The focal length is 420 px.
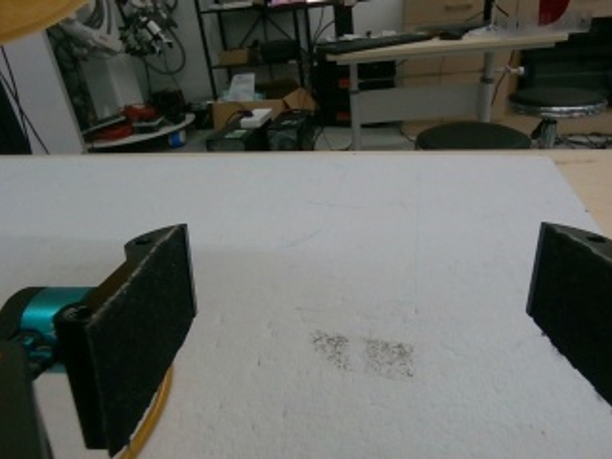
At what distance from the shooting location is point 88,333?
0.205 ft

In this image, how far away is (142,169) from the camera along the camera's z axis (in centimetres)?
49.8

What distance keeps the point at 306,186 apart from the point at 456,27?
62.34 inches

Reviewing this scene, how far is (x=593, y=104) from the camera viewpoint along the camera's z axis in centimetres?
137.9

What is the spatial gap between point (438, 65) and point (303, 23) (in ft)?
4.13

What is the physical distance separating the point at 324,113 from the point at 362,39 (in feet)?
4.34

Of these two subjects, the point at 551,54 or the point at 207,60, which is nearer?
the point at 551,54

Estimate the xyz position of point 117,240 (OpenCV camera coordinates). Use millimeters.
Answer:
(-153, 9, 342)

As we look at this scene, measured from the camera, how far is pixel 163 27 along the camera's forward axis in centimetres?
291.1

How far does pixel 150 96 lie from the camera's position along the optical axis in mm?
3247

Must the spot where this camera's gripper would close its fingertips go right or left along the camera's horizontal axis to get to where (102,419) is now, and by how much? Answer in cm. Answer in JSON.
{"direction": "left", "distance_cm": 4.4}

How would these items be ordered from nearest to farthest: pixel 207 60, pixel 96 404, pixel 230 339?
pixel 96 404 → pixel 230 339 → pixel 207 60

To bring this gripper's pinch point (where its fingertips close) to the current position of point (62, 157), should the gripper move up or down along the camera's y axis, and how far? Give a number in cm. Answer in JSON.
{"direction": "up", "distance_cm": 10.6}

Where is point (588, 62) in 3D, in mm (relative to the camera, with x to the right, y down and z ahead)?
(1528, -907, 2191)

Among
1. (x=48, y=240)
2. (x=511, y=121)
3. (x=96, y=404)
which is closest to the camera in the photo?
(x=96, y=404)

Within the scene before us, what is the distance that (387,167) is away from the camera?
0.42 metres

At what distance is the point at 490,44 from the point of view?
1362 millimetres

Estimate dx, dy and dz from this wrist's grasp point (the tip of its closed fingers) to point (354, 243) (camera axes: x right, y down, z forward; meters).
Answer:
(0.023, 0.004, 0.187)

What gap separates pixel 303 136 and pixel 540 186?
5.305 ft

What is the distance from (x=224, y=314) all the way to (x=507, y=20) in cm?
179.3

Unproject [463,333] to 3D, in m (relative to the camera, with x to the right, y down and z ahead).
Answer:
(0.081, 0.054, 0.211)

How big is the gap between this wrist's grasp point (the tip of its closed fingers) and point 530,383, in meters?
0.13

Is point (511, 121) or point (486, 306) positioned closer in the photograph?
point (486, 306)

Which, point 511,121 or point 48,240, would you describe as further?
point 511,121

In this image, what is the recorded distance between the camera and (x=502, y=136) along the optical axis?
3.817 feet

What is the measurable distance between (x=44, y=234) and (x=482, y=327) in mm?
356

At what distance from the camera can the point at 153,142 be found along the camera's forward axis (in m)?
2.92
